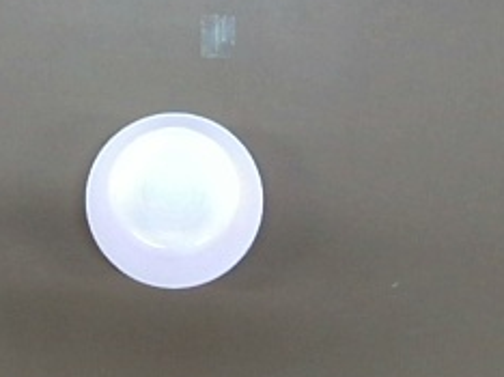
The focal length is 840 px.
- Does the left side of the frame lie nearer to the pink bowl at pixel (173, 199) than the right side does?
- Yes.
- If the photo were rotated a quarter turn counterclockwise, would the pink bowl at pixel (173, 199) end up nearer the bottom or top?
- Bottom.
